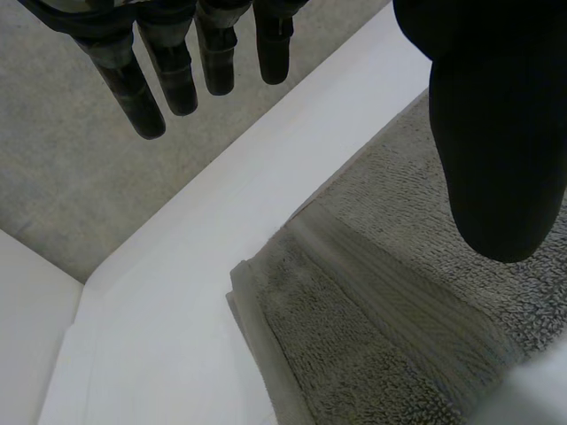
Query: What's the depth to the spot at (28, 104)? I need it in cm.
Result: 55.0 cm
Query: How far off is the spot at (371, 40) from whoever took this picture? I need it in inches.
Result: 23.5 in
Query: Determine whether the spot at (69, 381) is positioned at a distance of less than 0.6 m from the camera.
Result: yes
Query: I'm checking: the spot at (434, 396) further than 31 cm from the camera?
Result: no
